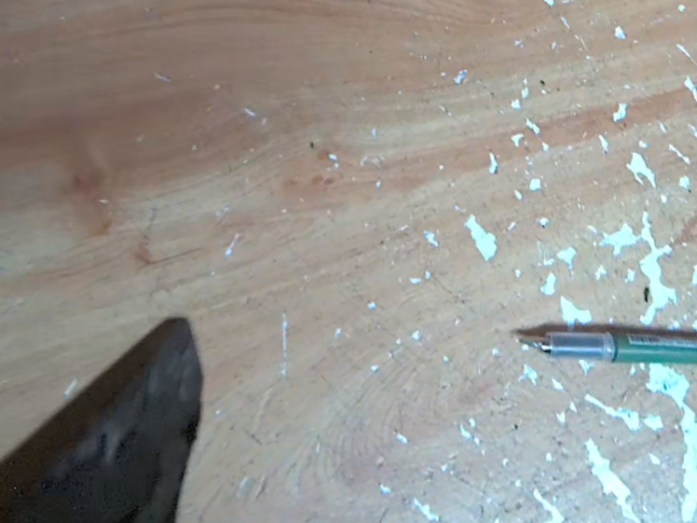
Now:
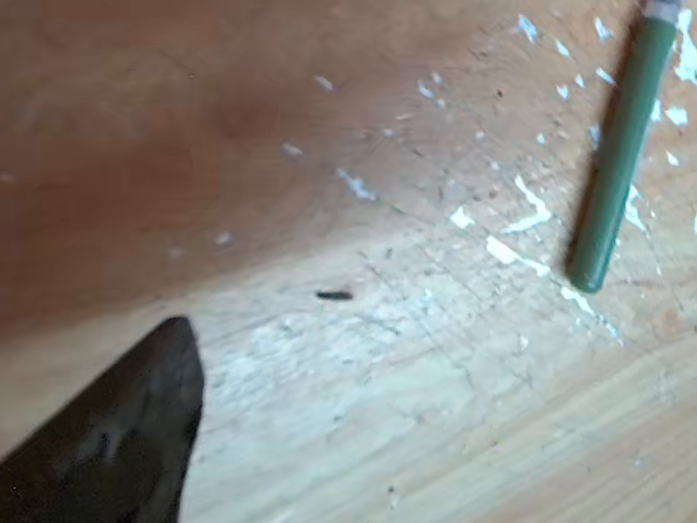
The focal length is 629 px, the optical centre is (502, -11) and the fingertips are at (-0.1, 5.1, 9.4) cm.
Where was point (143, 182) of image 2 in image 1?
out of view
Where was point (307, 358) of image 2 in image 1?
out of view
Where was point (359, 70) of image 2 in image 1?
[422, 426]
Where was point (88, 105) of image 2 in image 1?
[272, 475]
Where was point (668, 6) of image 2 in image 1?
[634, 335]
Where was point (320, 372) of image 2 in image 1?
out of view
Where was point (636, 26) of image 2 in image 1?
[611, 356]
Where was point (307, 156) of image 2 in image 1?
[394, 492]
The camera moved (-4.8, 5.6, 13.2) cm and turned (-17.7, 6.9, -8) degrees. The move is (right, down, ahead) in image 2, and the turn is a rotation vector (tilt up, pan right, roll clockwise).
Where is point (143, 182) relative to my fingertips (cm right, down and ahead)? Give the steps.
Same point in image 1: out of view, so can't triangulate
Estimated depth: about 14.0 cm
Right of the camera: about -8.0 cm
Down from the camera: about 4.0 cm
From the fingertips = (right, down, depth) - fingertips = (-8.0, 4.0, 14.0) - (-0.1, 5.1, 9.4) = (-7.9, -1.1, 4.6) cm
Would the fingertips close on that exact spot? no
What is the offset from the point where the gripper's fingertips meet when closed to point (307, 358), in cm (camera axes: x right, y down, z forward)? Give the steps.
Same point in image 1: out of view, so can't triangulate
Estimated depth: about 15.4 cm
Right of the camera: about -4.8 cm
Down from the camera: about 8.5 cm
From the fingertips = (right, down, depth) - fingertips = (-4.8, 8.5, 15.4) - (-0.1, 5.1, 9.4) = (-4.7, 3.4, 6.0) cm
Would the fingertips close on that exact spot? no
